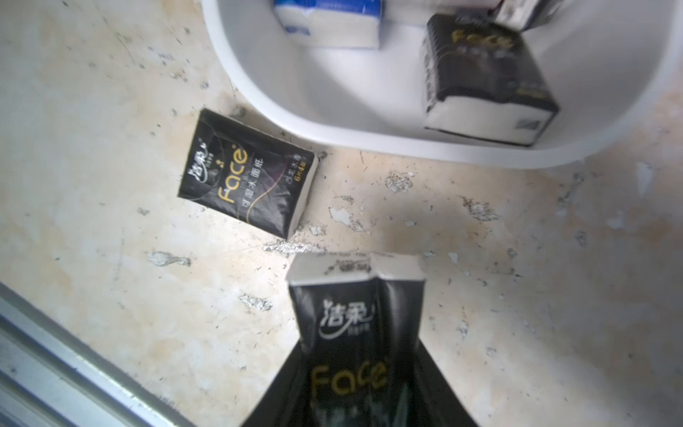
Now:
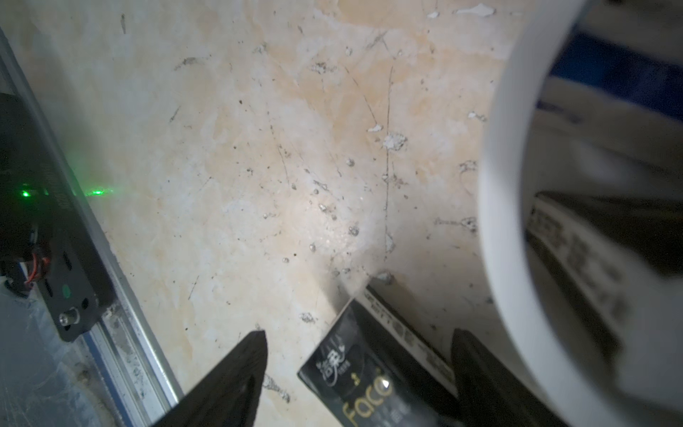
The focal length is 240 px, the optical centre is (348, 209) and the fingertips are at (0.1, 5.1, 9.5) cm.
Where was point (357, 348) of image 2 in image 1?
[215, 139]
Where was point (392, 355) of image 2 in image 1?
[242, 132]
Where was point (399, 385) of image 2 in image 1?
[251, 149]
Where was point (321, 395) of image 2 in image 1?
[200, 195]
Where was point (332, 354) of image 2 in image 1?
[197, 154]
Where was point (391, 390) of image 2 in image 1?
[246, 155]
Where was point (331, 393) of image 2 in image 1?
[206, 188]
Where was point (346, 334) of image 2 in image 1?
[203, 133]
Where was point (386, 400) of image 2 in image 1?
[246, 164]
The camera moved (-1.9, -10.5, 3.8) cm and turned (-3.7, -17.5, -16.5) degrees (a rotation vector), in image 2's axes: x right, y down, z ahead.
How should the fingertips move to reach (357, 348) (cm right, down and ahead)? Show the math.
In image 1: (215, 139)
Lens distortion: small
Corrected for the turn = (215, 139) rotated by (3.7, 17.5, 16.5) degrees = (321, 107)
Disparity in y = 107 − 348 = -241 px
Pixels from centre = 107 − 209 = -102 px
Depth = (focal length × move down − pixels from centre × move ahead) / disparity = (240 × (-10.5) − (-102) × 3.8) / (-241) = (-2520 − (-387.6)) / (-241) = -2132.4 / (-241) = 8.8 cm
Right of the camera ≈ 0.3 cm
Down from the camera ≈ 4.8 cm
Offset = (right, down, depth) − fingertips = (0.3, 4.8, 8.8) − (0.1, 5.1, 9.5) = (0.2, -0.3, -0.7) cm
Between the fingers? yes
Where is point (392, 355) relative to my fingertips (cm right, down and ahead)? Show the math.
In image 1: (242, 132)
Lens distortion: small
Corrected for the turn = (242, 132) rotated by (3.7, 17.5, 16.5) degrees = (345, 105)
Disparity in y = 105 − 355 = -250 px
Pixels from centre = 105 − 209 = -104 px
Depth = (focal length × move down − pixels from centre × move ahead) / disparity = (240 × (-10.5) − (-104) × 3.8) / (-250) = (-2520 − (-395.2)) / (-250) = -2124.8 / (-250) = 8.5 cm
Right of the camera ≈ 1.6 cm
Down from the camera ≈ 4.8 cm
Offset = (right, down, depth) − fingertips = (1.6, 4.8, 8.5) − (0.1, 5.1, 9.5) = (1.5, -0.3, -1.0) cm
Between the fingers? yes
